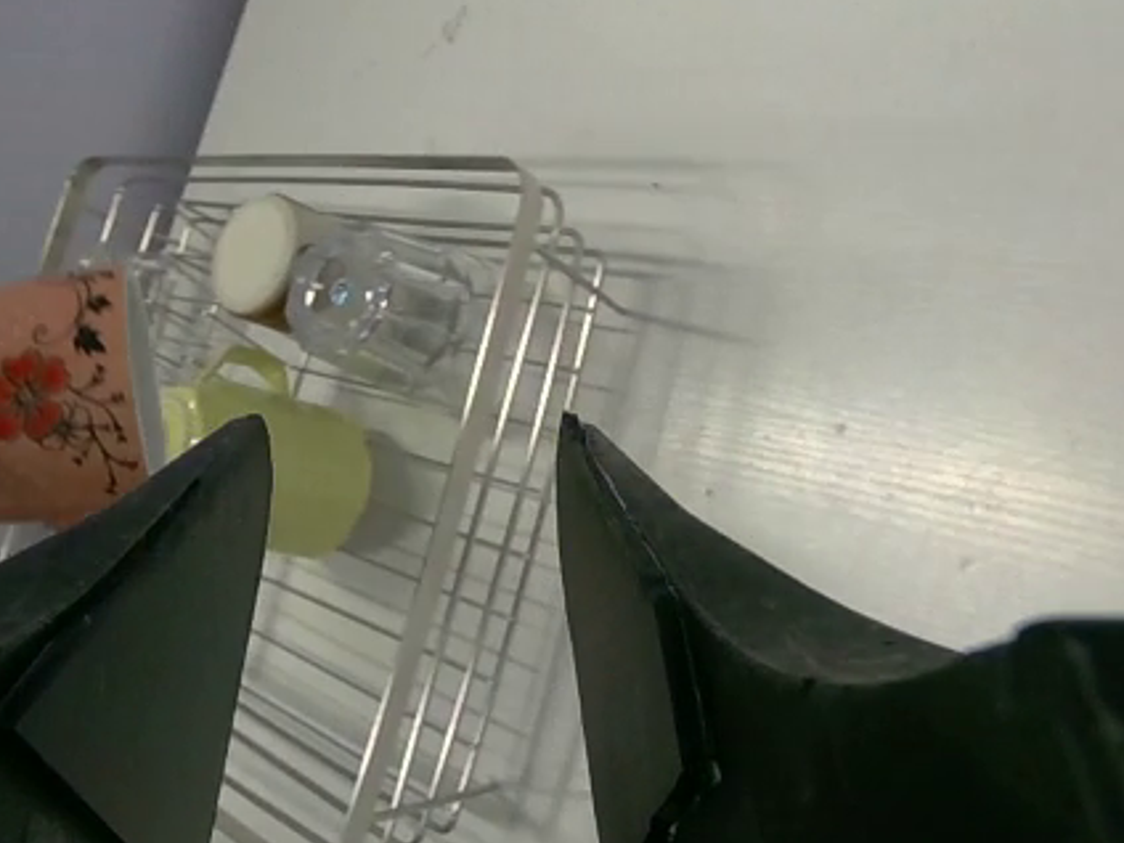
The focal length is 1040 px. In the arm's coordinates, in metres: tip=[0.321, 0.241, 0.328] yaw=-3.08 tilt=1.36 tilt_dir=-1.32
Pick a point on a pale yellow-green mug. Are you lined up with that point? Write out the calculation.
Pale yellow-green mug: at (322, 457)
Where the gripper would land, going straight down: (1024, 640)
Error right in the image: about -0.292 m
Error up in the image: about 0.105 m
Image right, in the arm's axes = (cos(yaw), sin(yaw)) = (cos(-3.08), sin(-3.08)) = (-0.998, -0.062)
Image up, in the arm's axes = (-sin(yaw), cos(yaw)) = (0.062, -0.998)
Move = error right * image right + error up * image up = -0.292 * (-0.998, -0.062) + 0.105 * (0.062, -0.998) = (0.298, -0.087) m
Target = tip + move = (0.321, 0.241) + (0.298, -0.087) = (0.619, 0.154) m
Length of the move = sqrt(0.298^2 + (-0.087)^2) = 0.310 m
Lined up (within 0.02 m)? 0.310 >= 0.02, so no
